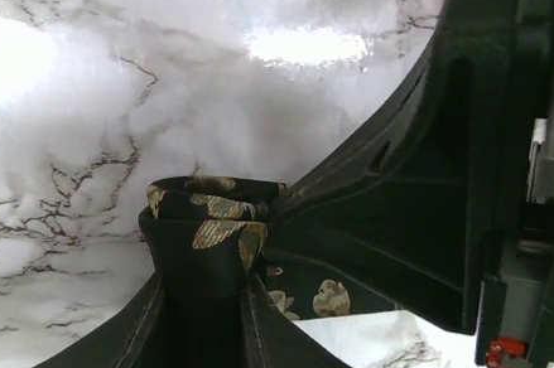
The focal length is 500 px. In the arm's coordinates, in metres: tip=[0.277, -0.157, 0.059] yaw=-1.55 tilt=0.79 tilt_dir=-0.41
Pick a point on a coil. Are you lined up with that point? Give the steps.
Coil: at (205, 223)
Going straight down, the gripper lands at: (205, 284)
Offset right in the image ≈ -0.009 m
Offset up in the image ≈ 0.023 m
Image right, in the arm's axes = (cos(yaw), sin(yaw)) = (cos(-1.55), sin(-1.55)) = (0.021, -1.000)
Image up, in the arm's axes = (-sin(yaw), cos(yaw)) = (1.000, 0.021)
Move = offset right × image right + offset up × image up = -0.009 × (0.021, -1.000) + 0.023 × (1.000, 0.021) = (0.023, 0.009) m
New position = tip + move = (0.277, -0.157) + (0.023, 0.009) = (0.300, -0.148) m
Distance to move = √(0.023² + 0.009²) = 0.025 m
Lined up (within 0.02 m)? 0.025 ≥ 0.02, so no
